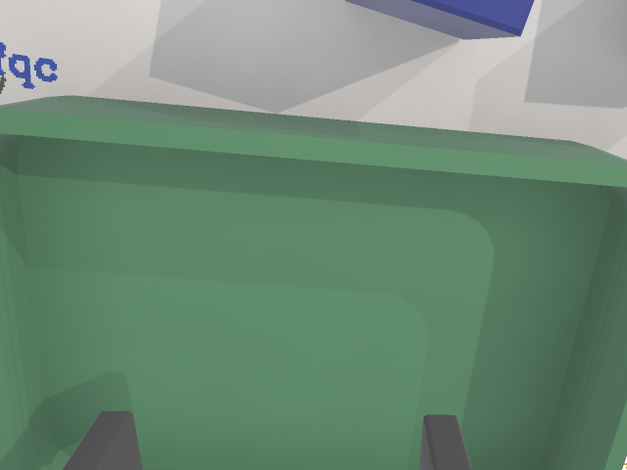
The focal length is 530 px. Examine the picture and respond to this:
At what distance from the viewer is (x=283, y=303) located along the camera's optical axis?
232mm

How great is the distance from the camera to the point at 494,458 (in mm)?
258

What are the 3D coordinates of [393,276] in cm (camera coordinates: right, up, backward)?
(3.5, -1.8, -22.6)

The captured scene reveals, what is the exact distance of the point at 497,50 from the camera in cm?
19.7

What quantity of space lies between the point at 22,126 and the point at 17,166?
0.06 meters

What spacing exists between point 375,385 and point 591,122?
0.15 metres

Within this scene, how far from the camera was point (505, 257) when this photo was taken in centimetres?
22.1

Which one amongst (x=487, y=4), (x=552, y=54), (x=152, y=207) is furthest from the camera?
(x=152, y=207)

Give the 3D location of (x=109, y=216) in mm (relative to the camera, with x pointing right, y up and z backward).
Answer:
(-83, 7, -221)

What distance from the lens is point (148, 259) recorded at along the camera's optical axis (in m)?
0.23

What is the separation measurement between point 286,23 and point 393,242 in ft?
0.31

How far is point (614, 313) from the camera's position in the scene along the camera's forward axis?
204 mm

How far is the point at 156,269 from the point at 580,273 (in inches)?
7.22

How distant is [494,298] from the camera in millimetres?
228

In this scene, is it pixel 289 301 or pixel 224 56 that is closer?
pixel 224 56

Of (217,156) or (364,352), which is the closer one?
(217,156)

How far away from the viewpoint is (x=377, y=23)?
195 millimetres
